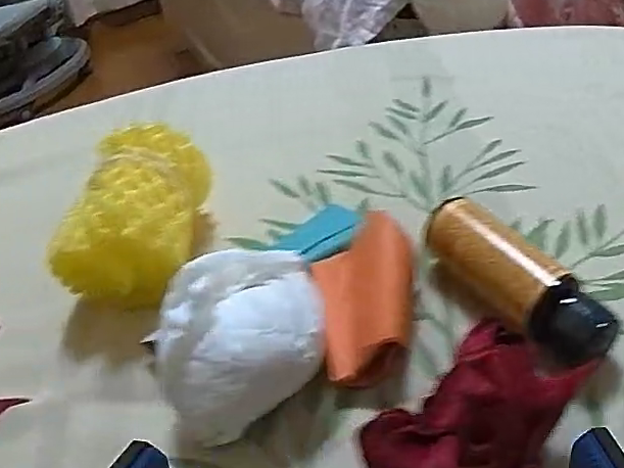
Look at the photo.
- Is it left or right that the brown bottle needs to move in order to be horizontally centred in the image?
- left
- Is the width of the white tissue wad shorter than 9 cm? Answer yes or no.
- yes
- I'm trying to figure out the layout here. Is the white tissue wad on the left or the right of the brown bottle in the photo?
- left
